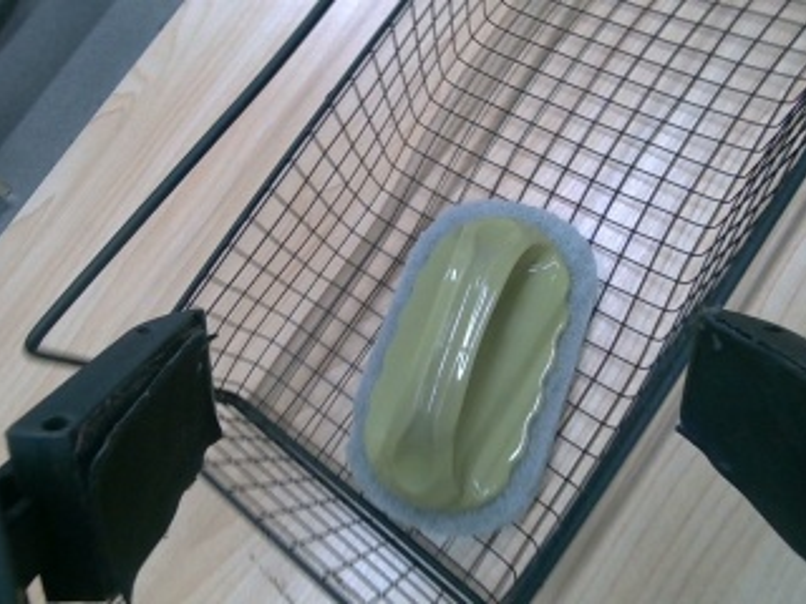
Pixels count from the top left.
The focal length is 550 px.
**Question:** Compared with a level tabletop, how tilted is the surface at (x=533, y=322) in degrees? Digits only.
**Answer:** 24

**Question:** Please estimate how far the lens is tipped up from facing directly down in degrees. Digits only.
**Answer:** 23

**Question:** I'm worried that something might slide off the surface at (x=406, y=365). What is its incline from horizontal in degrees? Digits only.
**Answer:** 26

